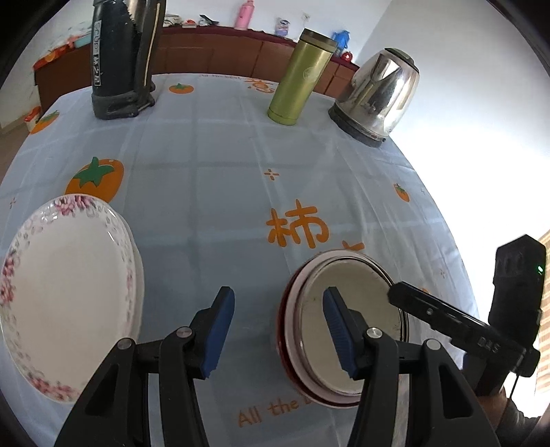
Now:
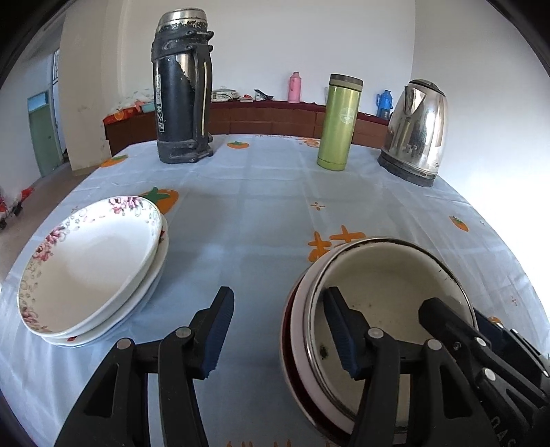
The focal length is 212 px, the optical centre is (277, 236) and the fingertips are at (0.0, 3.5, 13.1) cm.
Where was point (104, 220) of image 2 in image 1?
[55, 228]
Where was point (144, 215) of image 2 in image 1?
[100, 217]
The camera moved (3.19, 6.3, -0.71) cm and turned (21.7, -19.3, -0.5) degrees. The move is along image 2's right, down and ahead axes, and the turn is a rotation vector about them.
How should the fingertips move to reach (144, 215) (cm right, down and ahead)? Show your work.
Match in image 1: (100, 217)
Lens distortion: significant, but it mostly cancels in the depth
Without the rotation = (100, 217) rotated by (-21.7, 19.3, 0.5) degrees = (194, 295)
Disparity in y = 295 - 215 = 80 px
Pixels from centre = 295 - 236 = 59 px
Depth = (focal length · move down - pixels from centre · move ahead) / disparity = (212 · 6.3 - 59 · (-0.71)) / 80 = (1335.6 - (-41.89)) / 80 = 1377.49 / 80 = 17.2 cm
Right of the camera ≈ -12.6 cm
Down from the camera ≈ -2.0 cm
Offset = (right, down, depth) - fingertips = (-12.6, -2.0, 17.2) - (0.0, 3.5, 13.1) = (-12.6, -5.5, 4.1) cm
Between the fingers? no
